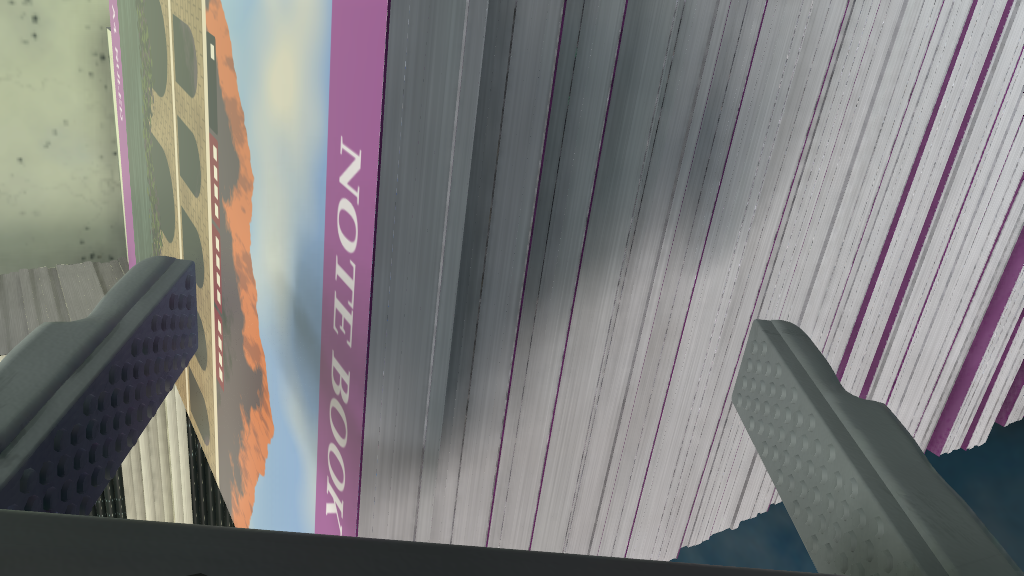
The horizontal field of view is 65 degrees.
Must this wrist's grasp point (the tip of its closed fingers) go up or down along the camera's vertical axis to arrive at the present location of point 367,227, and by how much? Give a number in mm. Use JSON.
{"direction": "up", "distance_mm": 19}

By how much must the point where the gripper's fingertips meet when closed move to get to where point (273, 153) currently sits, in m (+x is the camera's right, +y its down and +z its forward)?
(-0.043, -0.037, 0.005)

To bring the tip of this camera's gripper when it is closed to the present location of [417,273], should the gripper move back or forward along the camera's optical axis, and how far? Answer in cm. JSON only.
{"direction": "back", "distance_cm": 2.7}

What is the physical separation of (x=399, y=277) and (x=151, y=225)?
22.3cm

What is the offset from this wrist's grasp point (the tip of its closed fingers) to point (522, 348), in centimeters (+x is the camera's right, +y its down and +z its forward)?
(0.9, 0.3, 0.2)

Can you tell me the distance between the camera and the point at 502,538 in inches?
7.40

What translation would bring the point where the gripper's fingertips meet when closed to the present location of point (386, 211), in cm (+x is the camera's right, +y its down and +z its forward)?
(-1.3, -2.1, -3.6)

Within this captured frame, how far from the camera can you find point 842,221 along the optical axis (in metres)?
0.25

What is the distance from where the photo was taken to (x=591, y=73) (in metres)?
0.15

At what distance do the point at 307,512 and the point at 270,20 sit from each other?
0.346 feet

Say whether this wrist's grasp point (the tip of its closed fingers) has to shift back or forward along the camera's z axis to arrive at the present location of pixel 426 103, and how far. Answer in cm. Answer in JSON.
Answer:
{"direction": "back", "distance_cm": 4.0}

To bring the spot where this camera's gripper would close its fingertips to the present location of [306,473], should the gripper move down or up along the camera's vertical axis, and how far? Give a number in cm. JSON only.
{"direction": "down", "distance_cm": 3.2}

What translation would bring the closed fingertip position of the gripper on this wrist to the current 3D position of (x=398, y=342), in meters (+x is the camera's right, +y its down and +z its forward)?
(-0.013, 0.000, -0.024)

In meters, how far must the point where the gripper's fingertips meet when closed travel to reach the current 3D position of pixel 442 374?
0.02

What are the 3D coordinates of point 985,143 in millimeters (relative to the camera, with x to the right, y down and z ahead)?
(158, -48, 268)

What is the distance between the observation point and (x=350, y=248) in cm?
13.7

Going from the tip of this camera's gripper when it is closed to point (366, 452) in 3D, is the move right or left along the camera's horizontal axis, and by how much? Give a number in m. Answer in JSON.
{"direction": "left", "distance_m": 0.019}

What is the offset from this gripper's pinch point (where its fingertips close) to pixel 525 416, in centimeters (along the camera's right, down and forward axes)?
(1.0, 1.9, 1.1)

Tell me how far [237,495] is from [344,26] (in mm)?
164

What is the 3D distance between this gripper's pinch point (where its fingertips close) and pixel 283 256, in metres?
0.04
